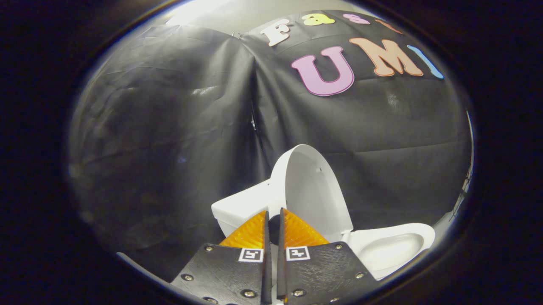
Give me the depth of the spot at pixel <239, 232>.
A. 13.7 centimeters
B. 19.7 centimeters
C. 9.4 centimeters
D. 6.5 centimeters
C.
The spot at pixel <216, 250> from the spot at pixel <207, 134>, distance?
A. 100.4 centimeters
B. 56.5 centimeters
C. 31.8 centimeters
B.
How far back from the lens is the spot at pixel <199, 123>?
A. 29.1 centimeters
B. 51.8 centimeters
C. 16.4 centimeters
B.
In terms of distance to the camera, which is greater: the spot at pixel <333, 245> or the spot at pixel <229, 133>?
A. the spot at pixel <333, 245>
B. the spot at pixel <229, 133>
B.
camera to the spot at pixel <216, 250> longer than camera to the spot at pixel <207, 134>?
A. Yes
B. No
B.
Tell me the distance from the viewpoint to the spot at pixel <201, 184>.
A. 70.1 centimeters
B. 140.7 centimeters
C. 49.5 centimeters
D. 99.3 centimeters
C.
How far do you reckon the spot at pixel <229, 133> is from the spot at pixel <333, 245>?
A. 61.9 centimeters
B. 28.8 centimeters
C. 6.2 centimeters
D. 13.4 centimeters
A.
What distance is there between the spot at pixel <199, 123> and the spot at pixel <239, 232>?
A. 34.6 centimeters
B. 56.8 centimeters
B.
